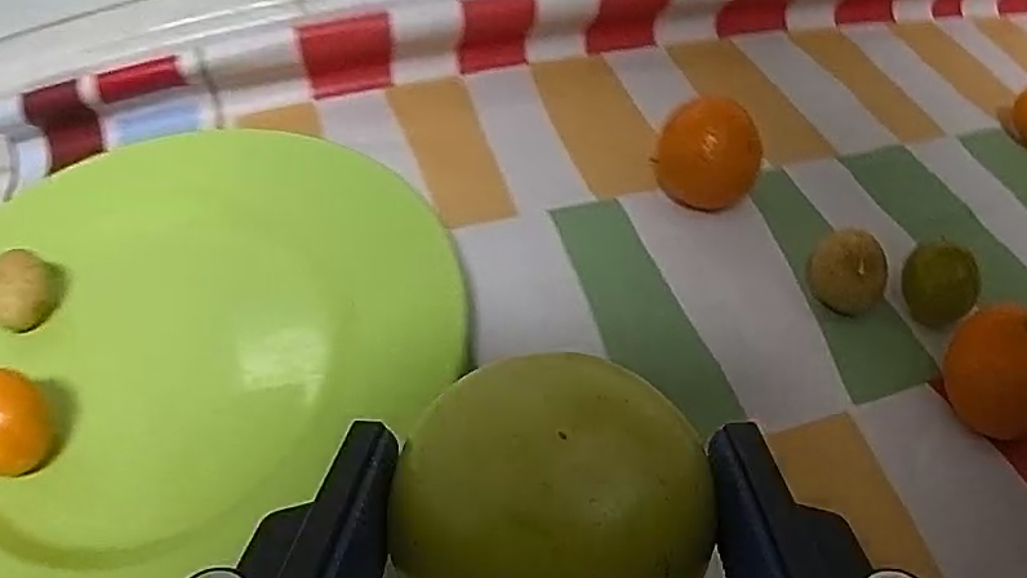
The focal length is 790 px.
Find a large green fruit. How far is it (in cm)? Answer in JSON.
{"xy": [550, 499], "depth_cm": 9.2}
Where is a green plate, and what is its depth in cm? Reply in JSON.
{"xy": [263, 289], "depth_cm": 25.7}
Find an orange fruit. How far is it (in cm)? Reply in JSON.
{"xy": [1009, 360], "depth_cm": 19.7}
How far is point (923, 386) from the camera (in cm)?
22.8
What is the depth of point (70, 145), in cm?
32.8
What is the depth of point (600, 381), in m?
0.11
